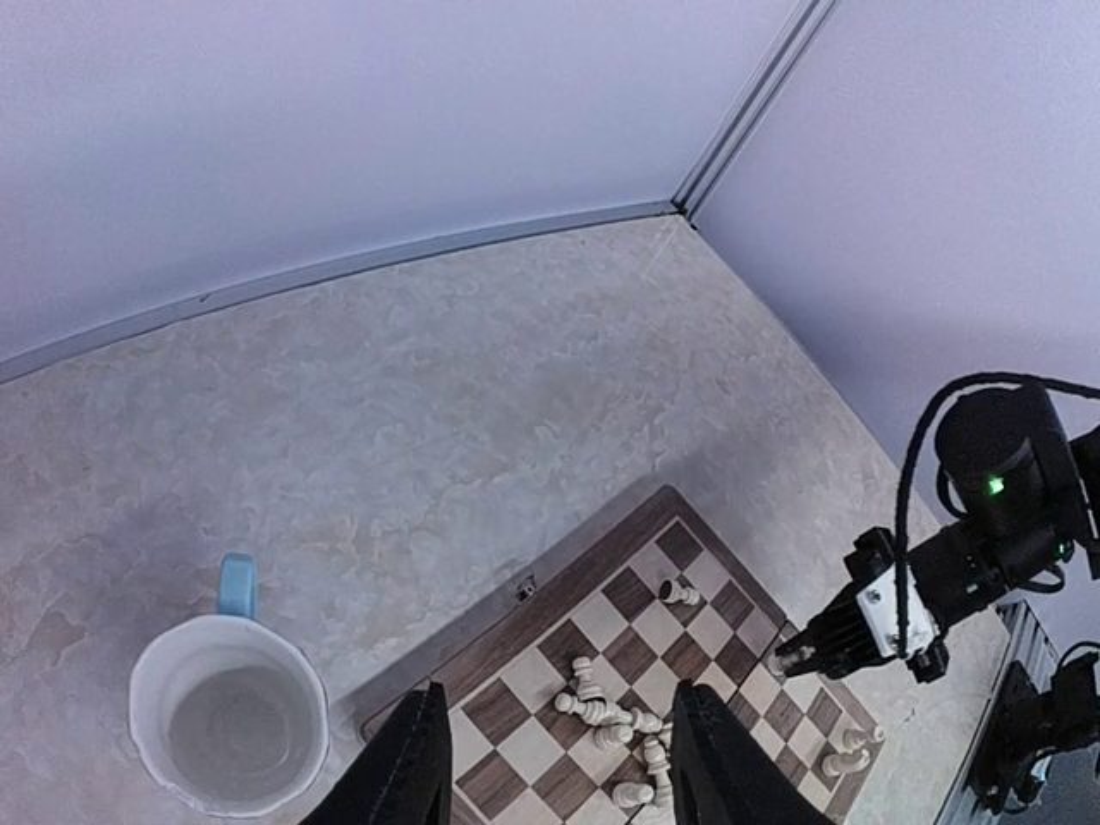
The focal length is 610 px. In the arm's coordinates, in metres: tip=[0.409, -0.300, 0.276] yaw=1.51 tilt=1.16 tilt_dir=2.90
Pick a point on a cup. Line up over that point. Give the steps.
Cup: pixel (227, 700)
Going straight down, the gripper lands at: (380, 782)
Gap right in the image ≈ -0.089 m
Gap up in the image ≈ 0.030 m
Image right, in the arm's axes = (cos(yaw), sin(yaw)) = (cos(1.51), sin(1.51)) = (0.061, 0.998)
Image up, in the arm's axes = (-sin(yaw), cos(yaw)) = (-0.998, 0.061)
Move = gap right * image right + gap up * image up = -0.089 * (0.061, 0.998) + 0.030 * (-0.998, 0.061) = (-0.035, -0.087) m
Target = tip + move = (0.409, -0.300) + (-0.035, -0.087) = (0.374, -0.387) m
Length of the move = sqrt((-0.035)^2 + (-0.087)^2) = 0.094 m
Lined up before the move (within 0.02 m)? 0.094 >= 0.02, so no
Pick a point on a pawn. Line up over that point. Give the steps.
Pawn: pixel (674, 592)
Going straight down, the gripper lands at: (380, 782)
Gap right in the image ≈ 0.177 m
Gap up in the image ≈ 0.129 m
Image right, in the arm's axes = (cos(yaw), sin(yaw)) = (cos(1.51), sin(1.51)) = (0.061, 0.998)
Image up, in the arm's axes = (-sin(yaw), cos(yaw)) = (-0.998, 0.061)
Move = gap right * image right + gap up * image up = 0.177 * (0.061, 0.998) + 0.129 * (-0.998, 0.061) = (-0.118, 0.185) m
Target = tip + move = (0.409, -0.300) + (-0.118, 0.185) = (0.291, -0.115) m
Length of the move = sqrt((-0.118)^2 + 0.185^2) = 0.219 m
Lined up before the move (within 0.02 m)? 0.219 >= 0.02, so no
